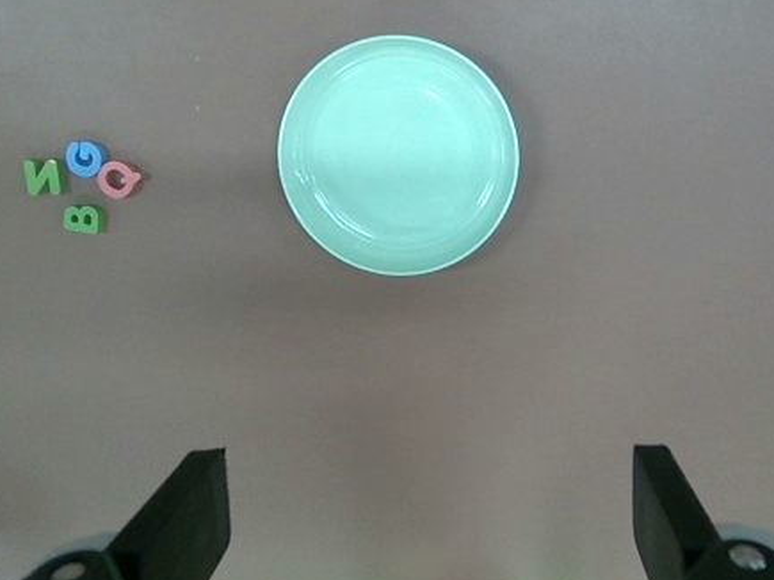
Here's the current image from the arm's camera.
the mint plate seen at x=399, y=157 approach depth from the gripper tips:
0.430 m
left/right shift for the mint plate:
0.050 m left
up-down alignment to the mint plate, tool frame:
0.054 m up
